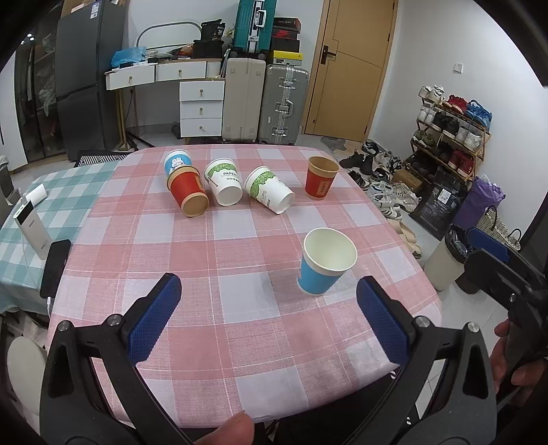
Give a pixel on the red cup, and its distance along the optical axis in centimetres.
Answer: column 187, row 193, 36.0 centimeters
